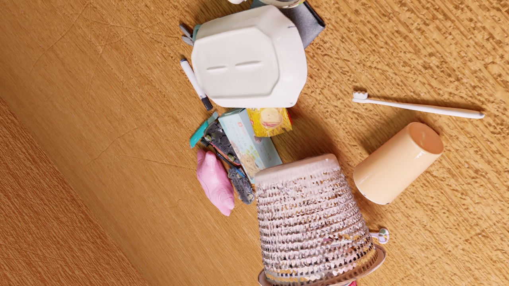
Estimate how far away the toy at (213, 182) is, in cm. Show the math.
Opposite edges: (198, 150), (230, 212)
Physical size across the view ≈ 18.5 cm
Apparent size = √((230 - 198)² + (212 - 150)²) = 70 px
Focal length ≈ 360 px
Distance from the camera = focal length · physical size / apparent size = 360 · 18.5 / 70 = 95.1 cm
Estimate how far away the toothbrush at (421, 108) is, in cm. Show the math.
Opposite edges: (353, 96), (484, 114)
Physical size across the view ≈ 18.5 cm
Apparent size = √((484 - 353)² + (114 - 96)²) = 132 px
Distance from the camera = focal length · physical size / apparent size = 360 · 18.5 / 132 = 50.5 cm
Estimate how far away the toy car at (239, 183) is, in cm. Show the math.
Opposite edges: (232, 167), (250, 204)
Physical size across the view ≈ 10.2 cm
Apparent size = √((250 - 232)² + (204 - 167)²) = 41 px
Distance from the camera = focal length · physical size / apparent size = 360 · 10.2 / 41 = 89.6 cm
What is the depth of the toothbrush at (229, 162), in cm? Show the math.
Opposite edges: (201, 138), (244, 177)
Physical size across the view ≈ 14.4 cm
Apparent size = √((244 - 201)² + (177 - 138)²) = 58 px
Distance from the camera = focal length · physical size / apparent size = 360 · 14.4 / 58 = 89.4 cm
